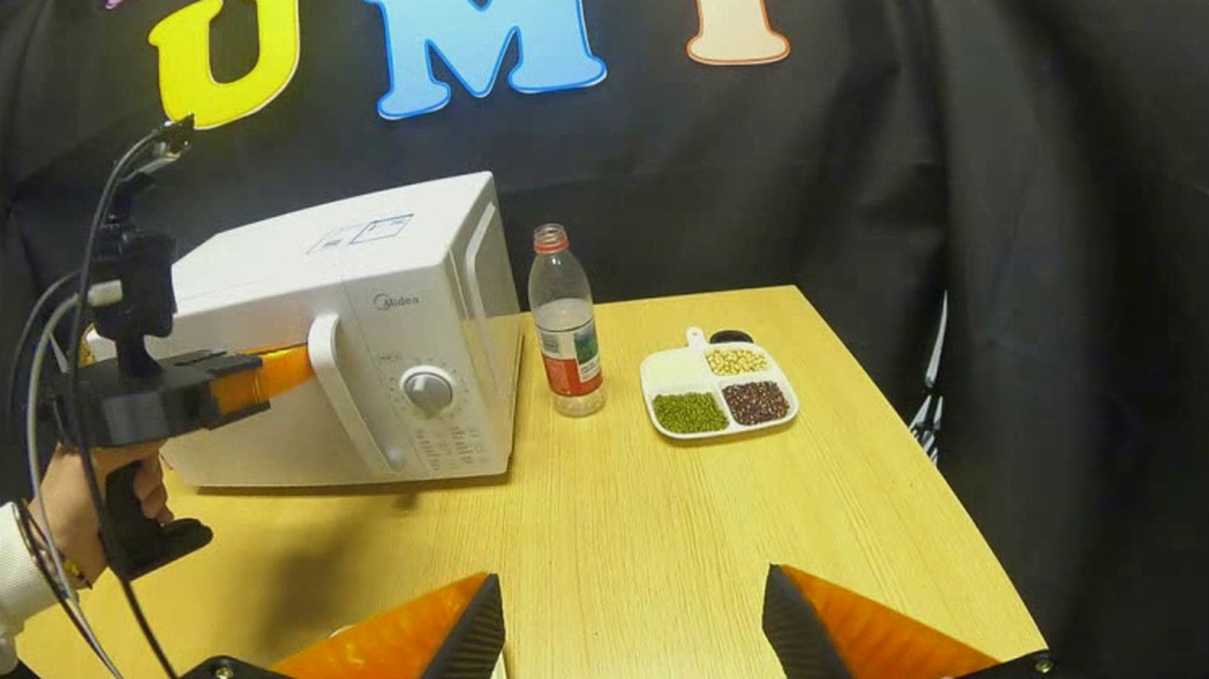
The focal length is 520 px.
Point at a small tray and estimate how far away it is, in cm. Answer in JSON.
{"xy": [678, 373], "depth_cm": 57.4}
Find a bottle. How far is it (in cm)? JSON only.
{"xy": [563, 303], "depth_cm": 47.9}
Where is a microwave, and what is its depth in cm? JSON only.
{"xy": [368, 279], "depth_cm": 33.6}
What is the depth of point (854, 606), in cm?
11.1
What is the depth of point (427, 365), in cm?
38.1
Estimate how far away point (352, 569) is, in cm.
37.8
